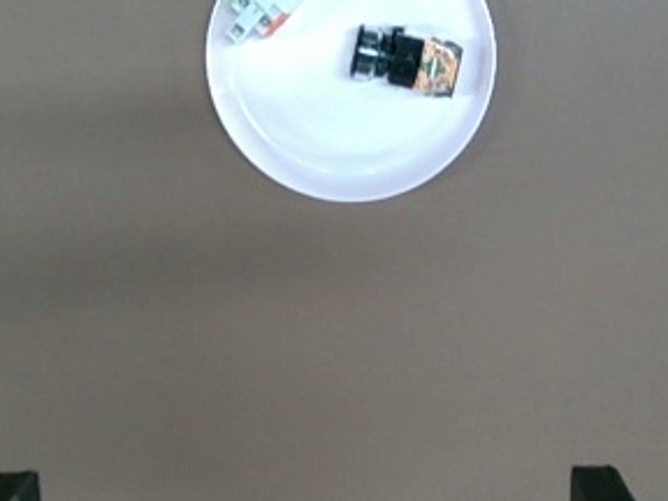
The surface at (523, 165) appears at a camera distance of 60 cm.
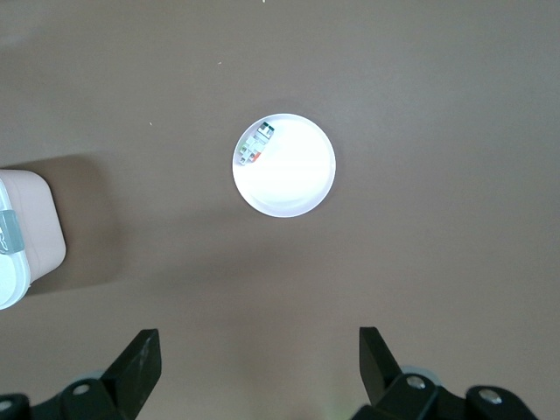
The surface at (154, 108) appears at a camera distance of 62 cm.
